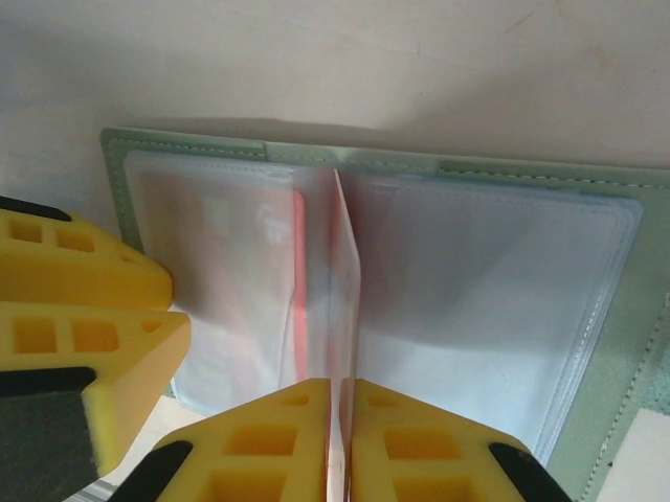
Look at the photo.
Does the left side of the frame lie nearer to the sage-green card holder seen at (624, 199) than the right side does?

No.

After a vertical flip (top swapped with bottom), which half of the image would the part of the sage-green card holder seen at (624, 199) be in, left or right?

Right.

